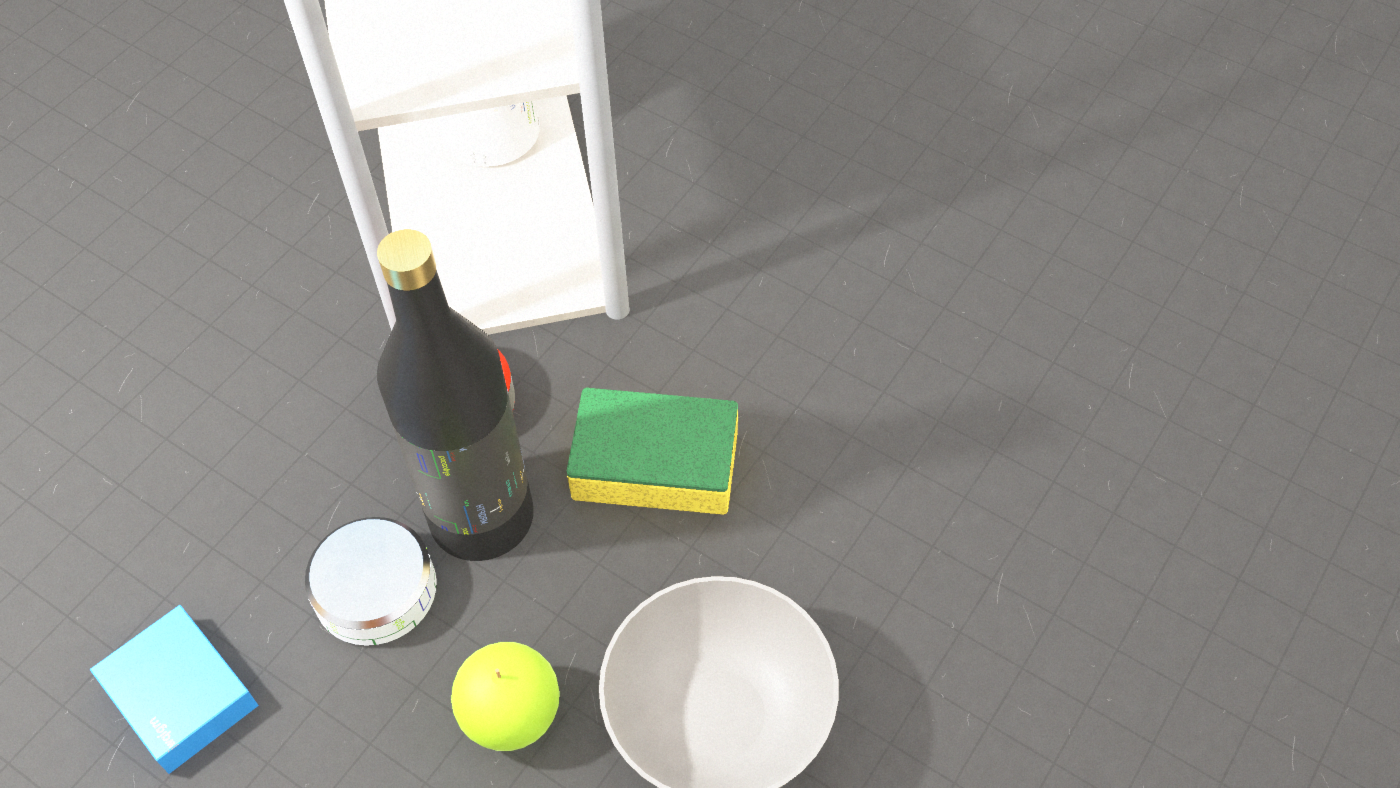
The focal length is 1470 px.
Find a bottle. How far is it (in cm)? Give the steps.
Pixel: (450, 410)
Edge pixels: (388, 413), (503, 375)
Apparent size = √((503 - 388)² + (413 - 375)²) = 121 px
Actual size ≈ 7.3 cm
Distance from the camera = focal length · actual size / apparent size = 1470 · 7.3 / 121 = 88.7 cm
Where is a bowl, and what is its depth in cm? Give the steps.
Pixel: (718, 686)
Edge pixels: (600, 681), (837, 681)
Apparent size = 837 - 600 = 237 px
Actual size ≈ 15.2 cm
Distance from the camera = focal length · actual size / apparent size = 1470 · 15.2 / 237 = 94.3 cm
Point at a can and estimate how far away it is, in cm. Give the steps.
Pixel: (371, 581)
Edge pixels: (343, 525), (399, 637)
Apparent size = √((399 - 343)² + (637 - 525)²) = 125 px
Actual size ≈ 8.9 cm
Distance from the camera = focal length · actual size / apparent size = 1470 · 8.9 / 125 = 104.7 cm
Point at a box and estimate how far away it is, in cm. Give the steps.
Pixel: (174, 689)
Edge pixels: (135, 637), (212, 739)
Apparent size = √((212 - 135)² + (739 - 637)²) = 128 px
Actual size ≈ 8.9 cm
Distance from the camera = focal length · actual size / apparent size = 1470 · 8.9 / 128 = 102.2 cm
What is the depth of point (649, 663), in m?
0.978
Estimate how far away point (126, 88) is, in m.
1.305
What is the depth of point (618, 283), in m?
1.119
